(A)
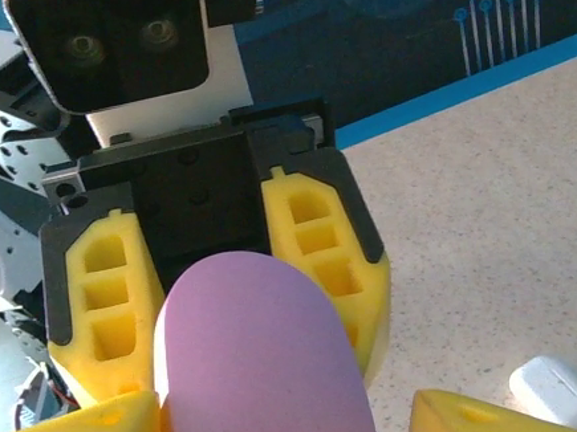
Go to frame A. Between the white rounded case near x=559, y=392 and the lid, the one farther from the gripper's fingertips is the white rounded case.
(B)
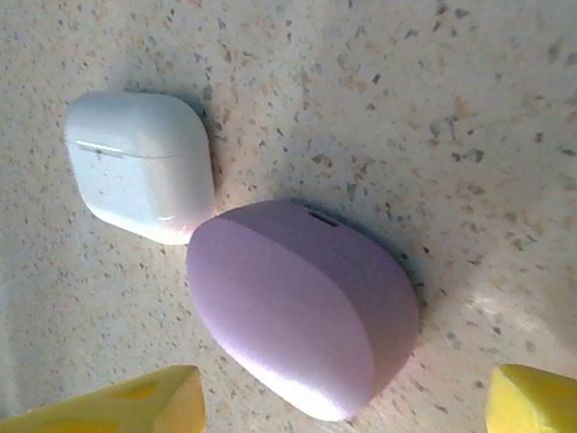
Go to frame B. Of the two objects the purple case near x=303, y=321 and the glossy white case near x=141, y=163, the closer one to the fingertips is the purple case.
